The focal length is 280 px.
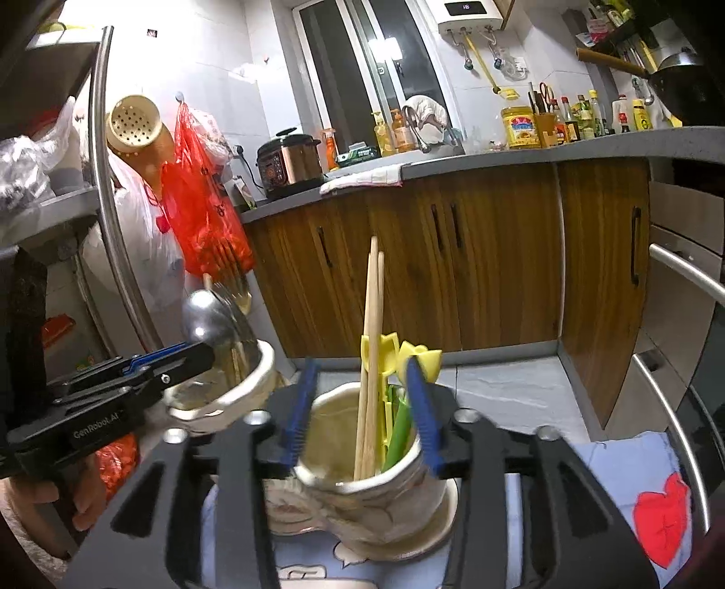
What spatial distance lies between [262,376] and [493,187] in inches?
34.19

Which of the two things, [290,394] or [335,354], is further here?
[335,354]

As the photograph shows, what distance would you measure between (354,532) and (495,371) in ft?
3.406

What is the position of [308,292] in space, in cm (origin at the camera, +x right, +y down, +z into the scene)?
(-20.2, -1.9, 110.4)

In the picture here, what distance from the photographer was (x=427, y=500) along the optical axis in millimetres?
118

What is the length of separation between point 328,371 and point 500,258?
0.887 m

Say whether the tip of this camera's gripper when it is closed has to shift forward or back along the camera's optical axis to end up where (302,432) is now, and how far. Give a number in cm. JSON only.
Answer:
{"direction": "back", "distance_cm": 5.2}

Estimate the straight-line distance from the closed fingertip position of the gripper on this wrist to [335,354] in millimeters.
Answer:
1107

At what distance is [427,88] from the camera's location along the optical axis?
4.041 ft

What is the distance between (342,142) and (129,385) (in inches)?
65.75

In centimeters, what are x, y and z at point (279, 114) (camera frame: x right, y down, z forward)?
(-42.9, -98.4, 122.7)

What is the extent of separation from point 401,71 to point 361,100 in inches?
12.29

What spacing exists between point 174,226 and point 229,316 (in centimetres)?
66.1

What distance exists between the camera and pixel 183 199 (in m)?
0.660

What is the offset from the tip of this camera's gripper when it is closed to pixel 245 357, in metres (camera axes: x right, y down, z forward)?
(-0.079, 0.004, 0.047)

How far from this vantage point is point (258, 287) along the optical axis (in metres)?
1.169

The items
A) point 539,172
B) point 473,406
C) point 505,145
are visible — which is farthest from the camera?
point 505,145

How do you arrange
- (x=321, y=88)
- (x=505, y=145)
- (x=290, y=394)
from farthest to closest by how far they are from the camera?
(x=321, y=88) > (x=505, y=145) > (x=290, y=394)

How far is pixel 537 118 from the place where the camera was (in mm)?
849

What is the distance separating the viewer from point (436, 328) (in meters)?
1.017

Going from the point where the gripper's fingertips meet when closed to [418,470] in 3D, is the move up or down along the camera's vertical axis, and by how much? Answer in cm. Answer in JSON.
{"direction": "down", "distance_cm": 4.7}

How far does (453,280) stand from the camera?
0.920m

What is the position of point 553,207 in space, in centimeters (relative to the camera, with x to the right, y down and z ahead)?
(63.5, -29.3, 71.2)

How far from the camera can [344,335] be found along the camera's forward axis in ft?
3.768

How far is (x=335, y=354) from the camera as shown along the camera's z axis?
3.959ft

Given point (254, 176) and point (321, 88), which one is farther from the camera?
point (321, 88)

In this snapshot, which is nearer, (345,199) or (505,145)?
(345,199)
